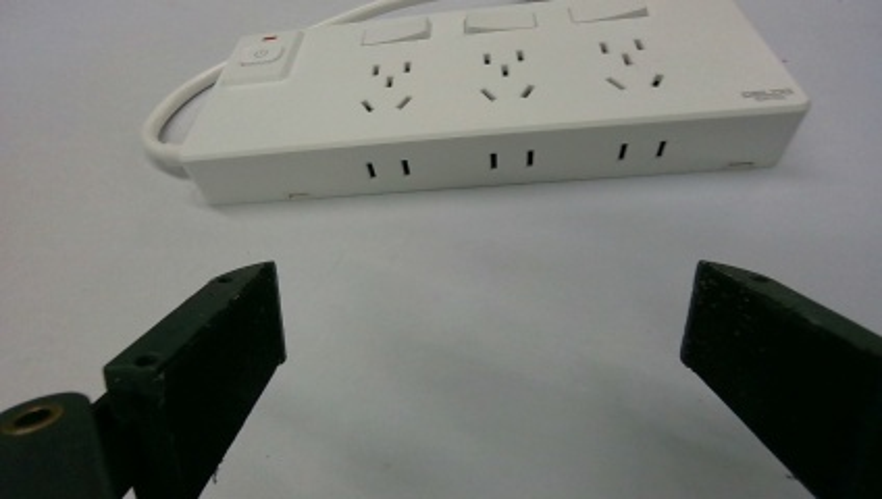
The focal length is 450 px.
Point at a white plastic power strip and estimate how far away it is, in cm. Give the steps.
Location: (558, 90)
Opposite edges: (199, 116), (788, 75)
Apparent span = sqrt((788 - 199)**2 + (116 - 75)**2) = 590 px
Actual span ~ 21.0 cm
Depth = focal length * actual span / apparent span = 450 * 21.0 / 590 = 16.0 cm
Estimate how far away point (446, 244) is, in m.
0.153
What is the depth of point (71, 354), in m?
0.145
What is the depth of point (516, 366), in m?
0.124
